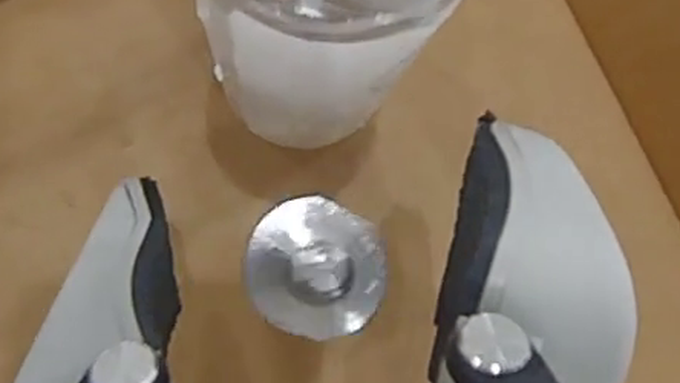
Input: Is the width of the small notched silver disc above 18 millimetres?
Output: yes
Input: Work out how far the small notched silver disc is from the camera's viewpoint. (Unit: mm) Number only.
Output: 164
